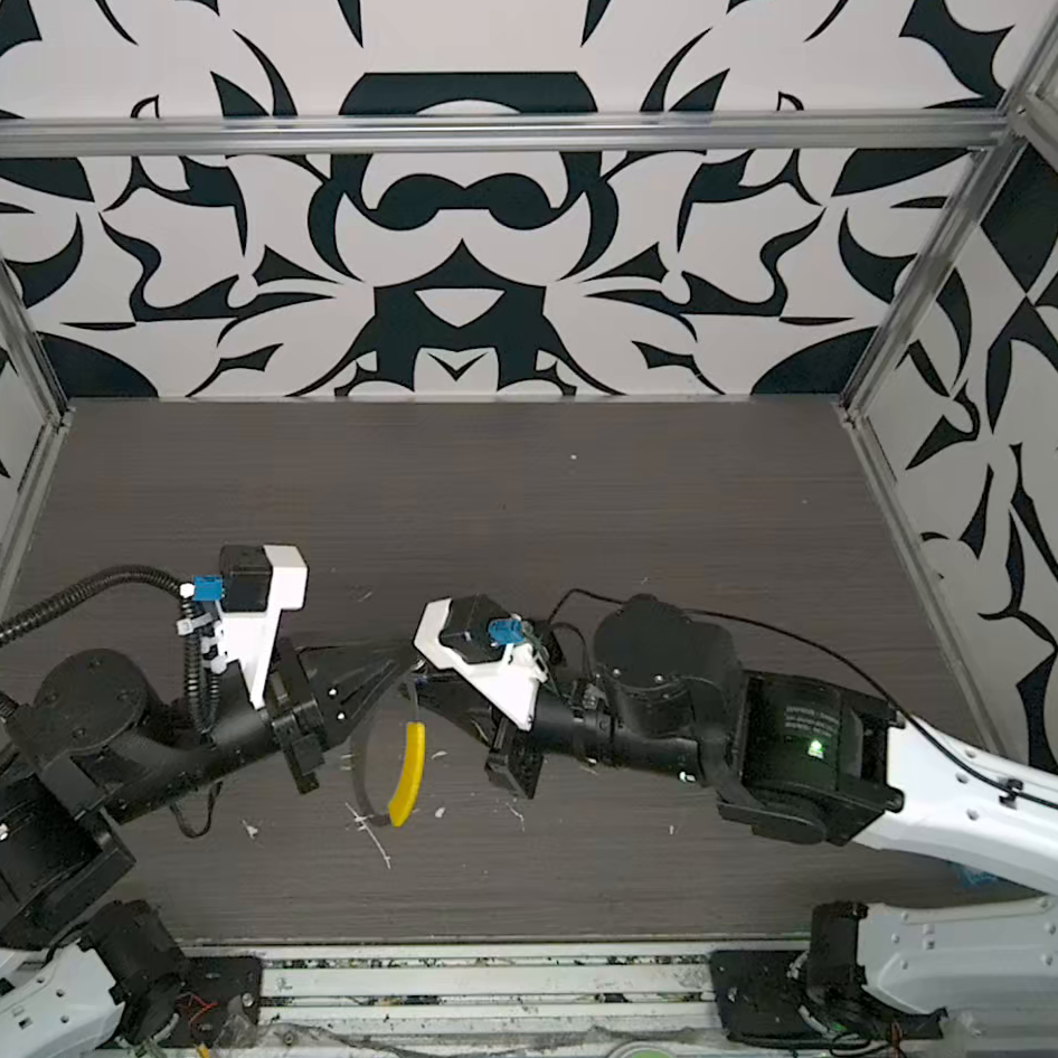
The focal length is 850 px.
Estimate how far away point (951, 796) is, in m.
0.43
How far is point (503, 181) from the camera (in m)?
1.01
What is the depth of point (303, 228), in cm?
106.0
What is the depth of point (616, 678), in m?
0.43
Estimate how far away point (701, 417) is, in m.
1.25
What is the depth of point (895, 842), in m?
0.45
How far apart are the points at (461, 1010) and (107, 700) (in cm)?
51.6
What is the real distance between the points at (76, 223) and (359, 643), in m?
0.77
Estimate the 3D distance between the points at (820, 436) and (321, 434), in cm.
72.6
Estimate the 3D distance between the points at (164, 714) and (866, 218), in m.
1.01
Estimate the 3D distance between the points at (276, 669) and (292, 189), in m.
0.69
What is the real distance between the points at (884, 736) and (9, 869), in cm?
47.5
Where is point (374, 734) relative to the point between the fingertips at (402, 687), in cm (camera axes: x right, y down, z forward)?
-2.0, 3.6, 1.2
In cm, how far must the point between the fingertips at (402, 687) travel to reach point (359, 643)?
7.2
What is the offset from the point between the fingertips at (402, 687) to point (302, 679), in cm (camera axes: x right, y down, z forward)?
-5.8, -2.4, -8.4
